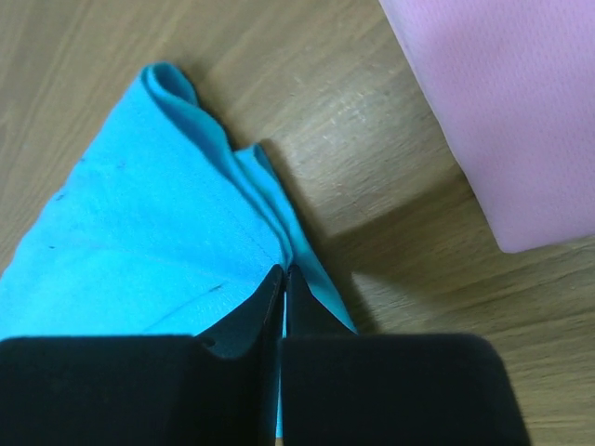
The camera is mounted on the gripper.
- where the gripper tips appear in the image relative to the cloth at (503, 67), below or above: below
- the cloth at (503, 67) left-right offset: 2.1 inches to the right
